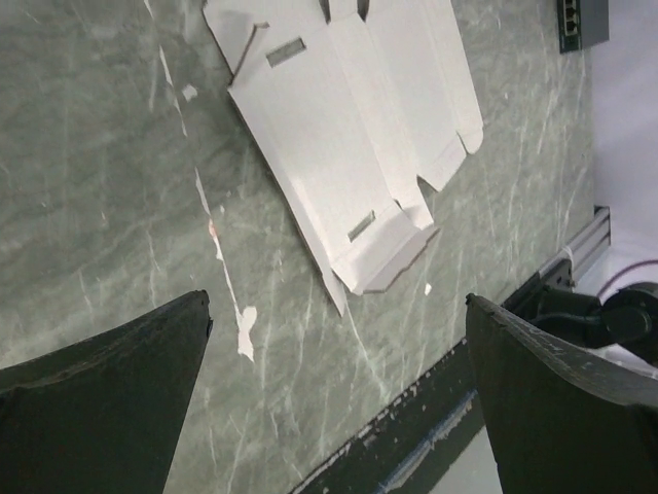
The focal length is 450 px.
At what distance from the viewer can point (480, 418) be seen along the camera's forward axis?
459 mm

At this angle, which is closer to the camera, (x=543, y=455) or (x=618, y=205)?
(x=543, y=455)

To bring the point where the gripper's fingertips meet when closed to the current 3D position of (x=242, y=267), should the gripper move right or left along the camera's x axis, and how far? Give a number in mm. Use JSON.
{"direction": "left", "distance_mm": 51}

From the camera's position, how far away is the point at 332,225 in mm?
298

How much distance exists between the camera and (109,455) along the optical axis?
3.62 inches

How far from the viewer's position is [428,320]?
0.384 m

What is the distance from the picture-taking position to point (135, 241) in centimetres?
21.5

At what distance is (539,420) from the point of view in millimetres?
88

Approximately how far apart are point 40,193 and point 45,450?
0.147m

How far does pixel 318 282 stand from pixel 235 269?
62mm

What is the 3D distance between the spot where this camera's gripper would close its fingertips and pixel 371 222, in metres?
0.180

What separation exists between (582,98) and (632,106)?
10.5cm

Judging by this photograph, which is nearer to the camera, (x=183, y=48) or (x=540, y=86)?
(x=183, y=48)

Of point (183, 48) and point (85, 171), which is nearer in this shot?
point (85, 171)

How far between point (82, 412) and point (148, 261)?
0.146 meters

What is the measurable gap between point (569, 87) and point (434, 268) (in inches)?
13.59

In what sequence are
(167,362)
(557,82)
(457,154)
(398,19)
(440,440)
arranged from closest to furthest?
(167,362)
(398,19)
(457,154)
(440,440)
(557,82)

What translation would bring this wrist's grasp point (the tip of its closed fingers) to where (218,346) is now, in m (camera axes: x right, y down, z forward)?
(-0.064, 0.037, 0.102)

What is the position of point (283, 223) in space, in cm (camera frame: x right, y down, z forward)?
(-2.7, -1.4, 27.2)

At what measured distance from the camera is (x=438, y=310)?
392 millimetres

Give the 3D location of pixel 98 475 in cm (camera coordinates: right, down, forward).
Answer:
(-4.5, 4.5, 8.8)

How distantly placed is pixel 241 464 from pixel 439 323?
20.8cm

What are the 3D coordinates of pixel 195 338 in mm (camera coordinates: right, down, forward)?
(-41, 28, 140)

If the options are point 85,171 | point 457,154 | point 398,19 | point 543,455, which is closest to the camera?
point 543,455

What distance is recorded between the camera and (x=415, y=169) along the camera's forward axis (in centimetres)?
34.9

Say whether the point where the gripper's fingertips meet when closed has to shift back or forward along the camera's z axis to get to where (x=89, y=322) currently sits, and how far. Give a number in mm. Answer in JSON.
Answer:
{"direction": "forward", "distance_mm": 57}

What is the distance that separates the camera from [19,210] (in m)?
0.185
